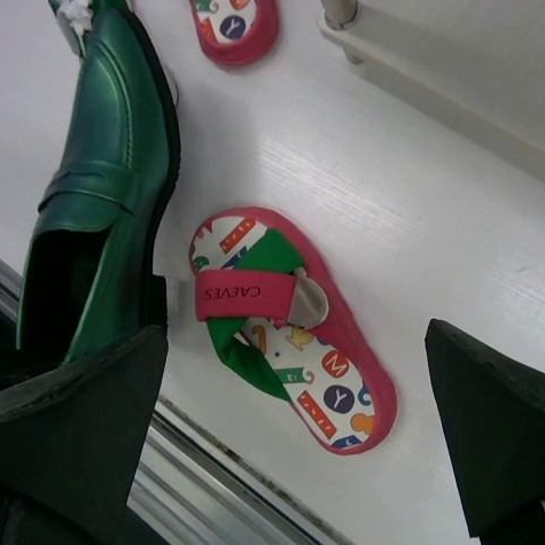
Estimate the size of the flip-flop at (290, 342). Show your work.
Actual size ≈ 24.3 cm
Opposite edges: (217, 215), (353, 453)
Size in the image = sqrt((353 - 217)^2 + (453 - 215)^2) = 274 px
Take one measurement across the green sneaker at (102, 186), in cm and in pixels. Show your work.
Actual size ≈ 8.9 cm
Opposite edges: (51, 181), (171, 193)
Size in the image = sqrt((171 - 51)^2 + (193 - 181)^2) = 121 px
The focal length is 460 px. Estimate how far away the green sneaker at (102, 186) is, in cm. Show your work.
Depth = focal length * actual size / size in the image = 460 * 8.9 / 121 = 33.8 cm
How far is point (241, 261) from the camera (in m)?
0.387
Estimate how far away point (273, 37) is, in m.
0.439
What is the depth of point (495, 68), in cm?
33.2
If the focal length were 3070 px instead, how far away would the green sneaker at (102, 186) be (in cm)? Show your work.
Depth = focal length * actual size / size in the image = 3070 * 8.9 / 121 = 225.8 cm
